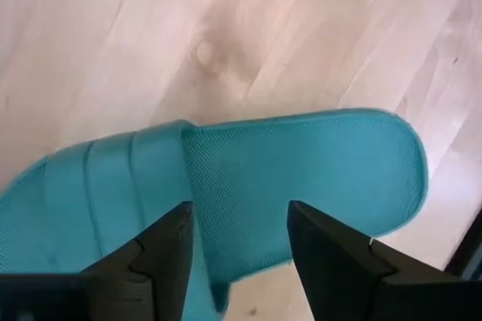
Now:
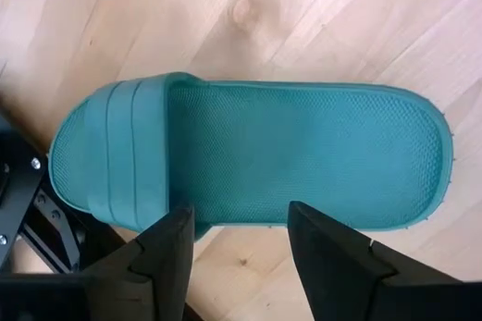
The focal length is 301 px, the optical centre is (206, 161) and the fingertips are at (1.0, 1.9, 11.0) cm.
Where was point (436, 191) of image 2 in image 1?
[422, 188]
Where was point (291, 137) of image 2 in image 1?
[294, 168]
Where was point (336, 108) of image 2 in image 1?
[323, 135]
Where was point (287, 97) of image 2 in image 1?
[282, 131]
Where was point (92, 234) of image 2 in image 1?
out of view
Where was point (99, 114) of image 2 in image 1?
[72, 179]
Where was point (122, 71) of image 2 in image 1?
[64, 132]
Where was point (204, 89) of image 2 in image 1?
[199, 135]
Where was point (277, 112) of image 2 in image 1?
[276, 147]
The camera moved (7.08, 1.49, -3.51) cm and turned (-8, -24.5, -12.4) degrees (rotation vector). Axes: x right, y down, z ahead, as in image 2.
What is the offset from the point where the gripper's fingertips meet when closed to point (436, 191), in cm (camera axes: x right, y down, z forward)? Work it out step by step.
In image 1: (422, 188)
Lens distortion: small
With the camera's turn undone = (422, 188) rotated by (8, 24.5, 12.4) degrees = (703, 241)
Shift in x = 703 − 436 = 267 px
Pixels from centre = 703 − 206 = 497 px
Depth = (focal length × move right − pixels from centre × move ahead) / shift = (301 × 7.08 − 497 × (-3.51)) / 267 = (2131.08 − (-1744.47)) / 267 = 3875.55 / 267 = 14.5 cm
Right of the camera ≈ 11.3 cm
Down from the camera ≈ 1.5 cm
Offset = (right, down, depth) − fingertips = (11.3, 1.5, 14.5) − (1.0, 1.9, 11.0) = (10.3, -0.4, 3.5) cm
Between the fingers? no
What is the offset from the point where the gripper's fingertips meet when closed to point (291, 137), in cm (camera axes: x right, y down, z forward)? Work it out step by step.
In image 1: (294, 168)
Lens distortion: small
With the camera's turn undone = (294, 168) rotated by (8, 24.5, 12.4) degrees = (465, 162)
Shift in x = 465 − 291 = 174 px
Pixels from centre = 465 − 206 = 259 px
Depth = (focal length × move right − pixels from centre × move ahead) / shift = (301 × 7.08 − 259 × (-3.51)) / 174 = (2131.08 − (-909.09)) / 174 = 3040.17 / 174 = 17.5 cm
Right of the camera = (x − centre x) × depth / focal length = (291 − 206) × 17.5 / 301 = 4.9 cm
Down from the camera = (y − centre y) × depth / focal length = (137 − 161) × 17.5 / 301 = -1.4 cm
Offset = (right, down, depth) − fingertips = (4.9, -1.4, 17.5) − (1.0, 1.9, 11.0) = (3.9, -3.3, 6.5) cm
Between the fingers? no
